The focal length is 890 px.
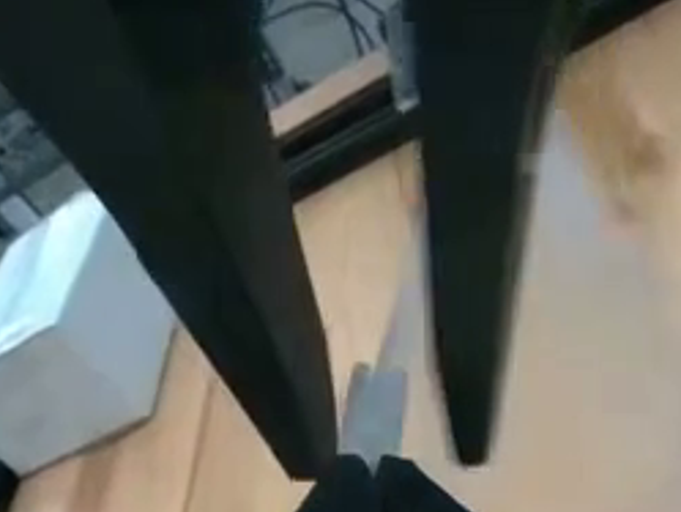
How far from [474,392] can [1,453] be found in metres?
0.465

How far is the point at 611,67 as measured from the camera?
0.503m

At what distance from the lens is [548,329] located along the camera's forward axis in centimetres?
36.9

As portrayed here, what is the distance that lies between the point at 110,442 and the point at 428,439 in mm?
219

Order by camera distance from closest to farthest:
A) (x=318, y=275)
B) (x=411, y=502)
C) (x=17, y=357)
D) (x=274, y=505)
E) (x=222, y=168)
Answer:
(x=411, y=502), (x=222, y=168), (x=274, y=505), (x=17, y=357), (x=318, y=275)

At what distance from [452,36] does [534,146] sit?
0.016m

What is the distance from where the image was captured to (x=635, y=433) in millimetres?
306

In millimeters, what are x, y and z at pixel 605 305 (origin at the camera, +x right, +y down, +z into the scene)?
(106, 21, 362)

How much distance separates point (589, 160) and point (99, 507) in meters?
0.305

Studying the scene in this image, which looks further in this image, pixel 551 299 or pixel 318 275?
pixel 318 275

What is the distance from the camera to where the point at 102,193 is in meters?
0.105

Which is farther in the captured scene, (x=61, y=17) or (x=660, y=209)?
(x=660, y=209)

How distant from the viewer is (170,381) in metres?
0.510

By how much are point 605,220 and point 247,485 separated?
201mm

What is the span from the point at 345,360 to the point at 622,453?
0.162 metres

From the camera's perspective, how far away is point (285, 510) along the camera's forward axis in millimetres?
372

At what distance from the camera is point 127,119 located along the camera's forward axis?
0.101 metres

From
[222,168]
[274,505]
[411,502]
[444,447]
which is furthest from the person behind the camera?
[274,505]

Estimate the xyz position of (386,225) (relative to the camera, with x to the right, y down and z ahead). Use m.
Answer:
(0.025, -0.016, 0.508)

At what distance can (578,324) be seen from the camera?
36.2cm

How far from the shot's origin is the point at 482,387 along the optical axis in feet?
0.338

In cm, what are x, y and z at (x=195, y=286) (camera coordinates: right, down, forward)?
(-1.8, 0.4, 10.7)

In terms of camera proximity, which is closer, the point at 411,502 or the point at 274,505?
the point at 411,502
